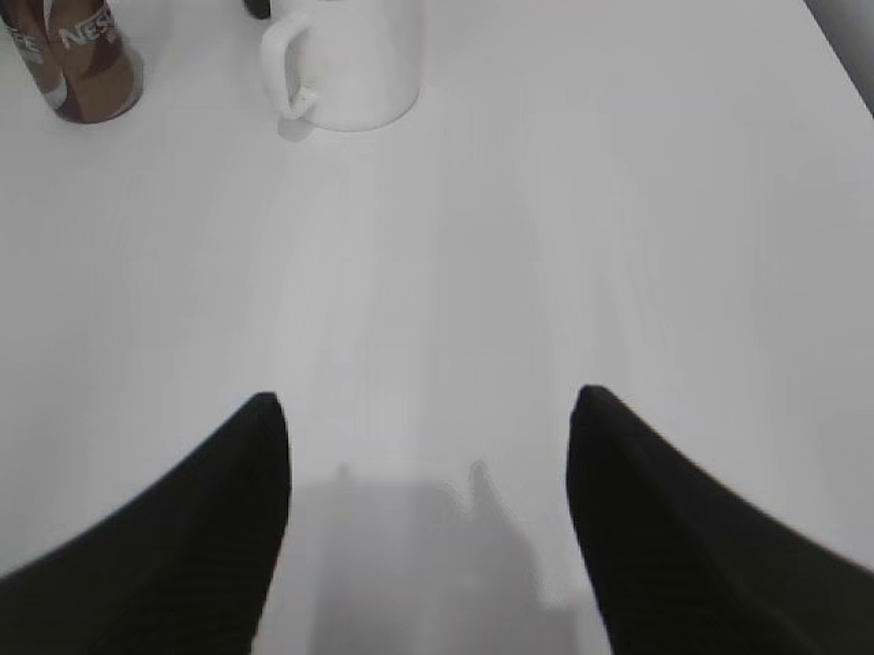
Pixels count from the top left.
Forward distance along the approach axis, fingertips to the white mug at x=348, y=62? Roughly is fine. Answer: 28 centimetres
Sideways distance, fingertips to the white mug at x=348, y=62? Roughly is fine. Answer: Left by 4 centimetres
